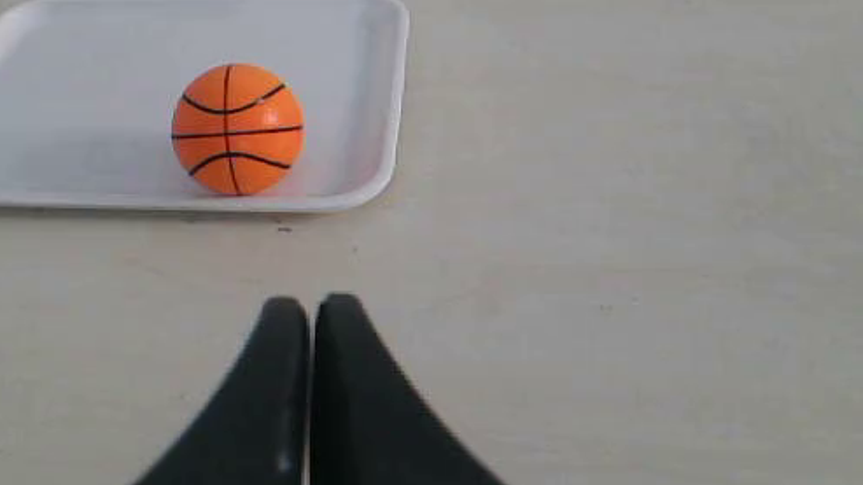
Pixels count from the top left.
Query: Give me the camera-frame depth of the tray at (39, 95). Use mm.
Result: 492 millimeters
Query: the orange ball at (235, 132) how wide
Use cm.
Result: 5.8 centimeters
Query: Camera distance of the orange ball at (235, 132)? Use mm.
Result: 371 millimeters
